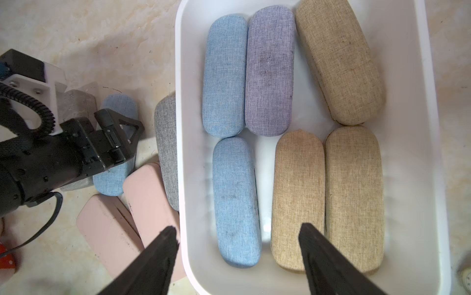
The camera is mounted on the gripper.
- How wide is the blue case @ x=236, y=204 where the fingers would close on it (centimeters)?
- 5.9cm.
